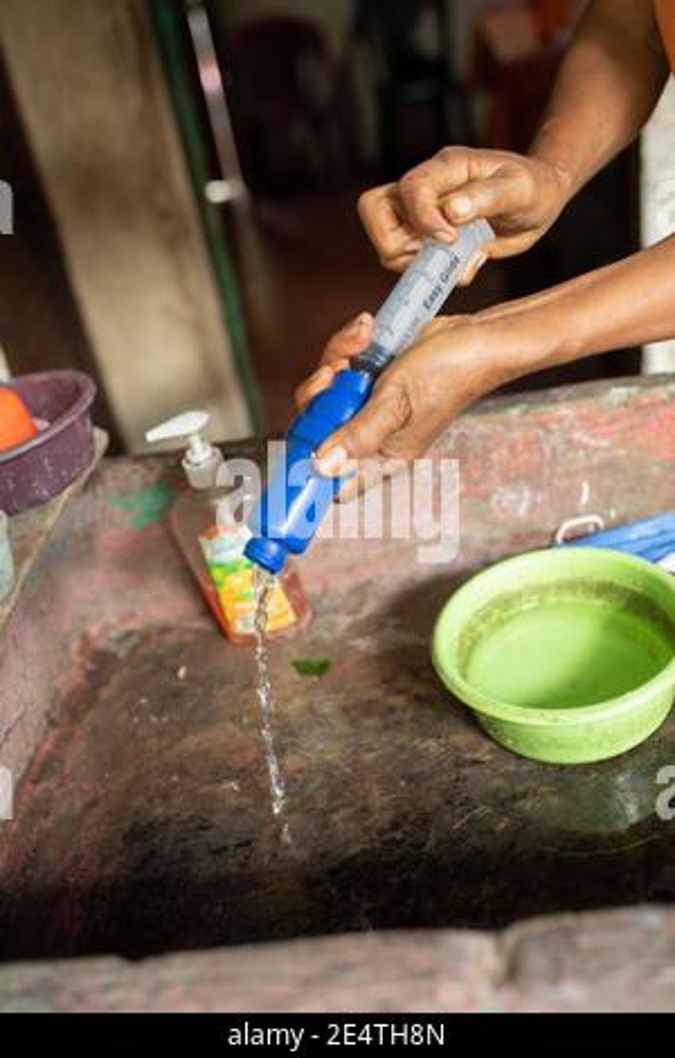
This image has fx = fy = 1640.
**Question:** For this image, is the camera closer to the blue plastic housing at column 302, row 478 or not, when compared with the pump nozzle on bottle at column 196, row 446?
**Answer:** yes

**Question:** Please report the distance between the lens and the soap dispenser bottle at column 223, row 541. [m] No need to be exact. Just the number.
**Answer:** 1.2

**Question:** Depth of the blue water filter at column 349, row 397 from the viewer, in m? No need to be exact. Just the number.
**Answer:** 1.0

